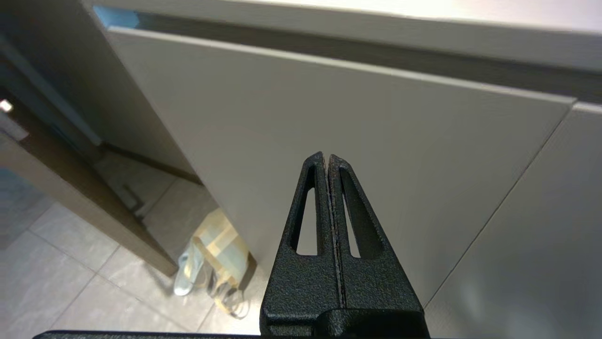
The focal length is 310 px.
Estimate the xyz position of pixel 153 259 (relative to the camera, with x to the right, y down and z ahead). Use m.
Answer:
(-0.516, 0.296, 1.058)

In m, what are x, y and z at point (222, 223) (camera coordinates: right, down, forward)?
(-0.252, 0.157, 0.970)

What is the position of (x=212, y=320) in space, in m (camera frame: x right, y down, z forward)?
(-0.302, 0.492, 1.027)

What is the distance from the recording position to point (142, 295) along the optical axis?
111.0cm

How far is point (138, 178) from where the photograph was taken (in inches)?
58.35

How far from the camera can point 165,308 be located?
1.073 meters

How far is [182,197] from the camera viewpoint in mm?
1395

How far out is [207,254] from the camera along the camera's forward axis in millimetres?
961

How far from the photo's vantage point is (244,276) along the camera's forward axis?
1.097m

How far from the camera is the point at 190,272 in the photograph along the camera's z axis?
1066 mm

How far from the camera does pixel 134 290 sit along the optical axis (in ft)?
3.683

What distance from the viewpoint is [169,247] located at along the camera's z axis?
1.257m
